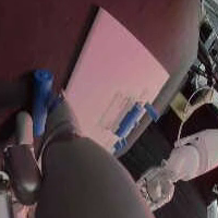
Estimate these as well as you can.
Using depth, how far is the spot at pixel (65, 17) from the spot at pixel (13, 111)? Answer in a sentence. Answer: I get 7.3 cm.
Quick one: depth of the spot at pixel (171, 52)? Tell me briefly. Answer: Around 33.7 cm.
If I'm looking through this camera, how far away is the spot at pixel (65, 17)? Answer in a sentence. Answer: That's 10.0 cm.
